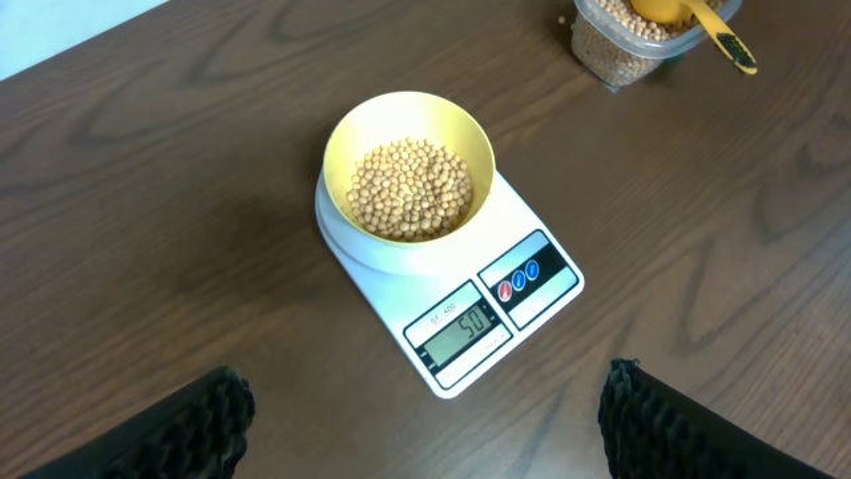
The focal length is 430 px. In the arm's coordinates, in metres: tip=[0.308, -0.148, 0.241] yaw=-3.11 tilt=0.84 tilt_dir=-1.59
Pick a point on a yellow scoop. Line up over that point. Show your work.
Yellow scoop: at (742, 60)
Spot straight below the gripper: (409, 409)
Offset right in the picture ≈ 0.263 m
Offset up in the picture ≈ 0.266 m
Picture right, in the arm's axes = (cos(yaw), sin(yaw)) = (cos(-3.11), sin(-3.11)) = (-1.000, -0.032)
Picture up, in the arm's axes = (-sin(yaw), cos(yaw)) = (0.032, -1.000)
Move = offset right × picture right + offset up × picture up = 0.263 × (-1.000, -0.032) + 0.266 × (0.032, -1.000) = (-0.254, -0.274) m
Target = tip + move = (0.308, -0.148) + (-0.254, -0.274) = (0.054, -0.422) m
Length of the move = √((-0.254)² + (-0.274)²) = 0.374 m
Lined up to begin with (within 0.02 m)? 0.374 ≥ 0.02, so no
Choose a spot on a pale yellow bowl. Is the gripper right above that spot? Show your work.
Pale yellow bowl: at (396, 115)
Spot straight below the gripper: (409, 409)
Offset right in the picture ≈ -0.017 m
Offset up in the picture ≈ 0.211 m
Picture right, in the arm's axes = (cos(yaw), sin(yaw)) = (cos(-3.11), sin(-3.11)) = (-1.000, -0.032)
Picture up, in the arm's axes = (-sin(yaw), cos(yaw)) = (0.032, -1.000)
Move = offset right × picture right + offset up × picture up = -0.017 × (-1.000, -0.032) + 0.211 × (0.032, -1.000) = (0.024, -0.210) m
Target = tip + move = (0.308, -0.148) + (0.024, -0.210) = (0.332, -0.358) m
Length of the move = √(0.024² + (-0.210)²) = 0.211 m
Lined up (within 0.02 m)? 0.211 ≥ 0.02, so no
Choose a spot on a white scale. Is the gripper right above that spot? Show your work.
White scale: at (466, 292)
Spot straight below the gripper: (409, 409)
Offset right in the picture ≈ 0.042 m
Offset up in the picture ≈ 0.086 m
Picture right, in the arm's axes = (cos(yaw), sin(yaw)) = (cos(-3.11), sin(-3.11)) = (-1.000, -0.032)
Picture up, in the arm's axes = (-sin(yaw), cos(yaw)) = (0.032, -1.000)
Move = offset right × picture right + offset up × picture up = 0.042 × (-1.000, -0.032) + 0.086 × (0.032, -1.000) = (-0.039, -0.087) m
Target = tip + move = (0.308, -0.148) + (-0.039, -0.087) = (0.269, -0.235) m
Length of the move = √((-0.039)² + (-0.087)²) = 0.095 m
Lined up (within 0.02 m)? 0.095 ≥ 0.02, so no
